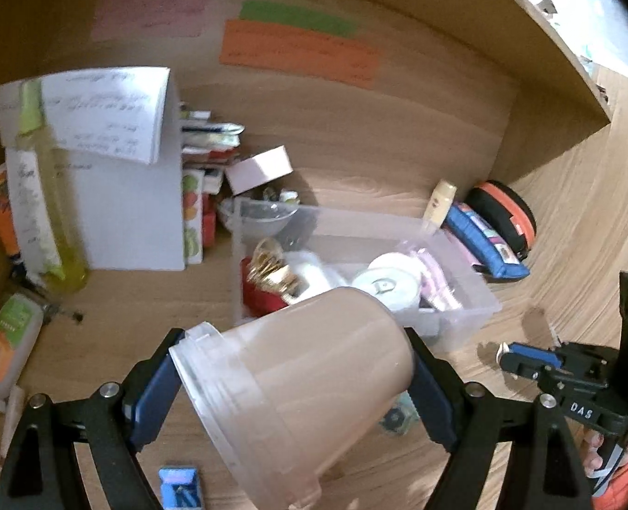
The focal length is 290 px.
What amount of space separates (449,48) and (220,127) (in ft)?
1.206

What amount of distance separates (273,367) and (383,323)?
0.045 metres

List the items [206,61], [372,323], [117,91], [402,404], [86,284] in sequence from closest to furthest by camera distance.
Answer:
[372,323]
[117,91]
[402,404]
[86,284]
[206,61]

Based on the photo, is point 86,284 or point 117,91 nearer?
point 117,91

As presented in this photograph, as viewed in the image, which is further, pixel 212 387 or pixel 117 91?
pixel 117 91

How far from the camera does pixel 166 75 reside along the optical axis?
0.137 meters

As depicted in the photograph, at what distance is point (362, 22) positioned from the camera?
0.909 ft

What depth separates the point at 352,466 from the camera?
0.169m

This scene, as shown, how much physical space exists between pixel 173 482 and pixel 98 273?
0.775 ft

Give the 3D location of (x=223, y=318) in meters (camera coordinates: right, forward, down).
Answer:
(-0.085, 0.255, 0.060)

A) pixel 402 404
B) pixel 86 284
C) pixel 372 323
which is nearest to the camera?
pixel 372 323

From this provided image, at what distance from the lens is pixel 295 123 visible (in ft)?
1.151

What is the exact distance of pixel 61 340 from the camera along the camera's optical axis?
6.87 inches

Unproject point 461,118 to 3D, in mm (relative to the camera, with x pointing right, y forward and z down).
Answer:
(258, 402, -234)

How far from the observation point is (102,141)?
15.7 centimetres

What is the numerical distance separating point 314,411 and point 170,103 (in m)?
0.217

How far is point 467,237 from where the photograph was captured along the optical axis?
0.425 metres

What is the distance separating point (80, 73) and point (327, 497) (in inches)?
13.95

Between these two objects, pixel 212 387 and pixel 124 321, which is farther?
pixel 124 321

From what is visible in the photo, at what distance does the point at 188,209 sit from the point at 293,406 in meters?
0.244

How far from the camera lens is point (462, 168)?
0.469 metres

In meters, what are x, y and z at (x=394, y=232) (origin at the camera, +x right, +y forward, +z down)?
(0.104, 0.355, -0.029)

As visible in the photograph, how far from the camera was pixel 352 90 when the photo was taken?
340mm
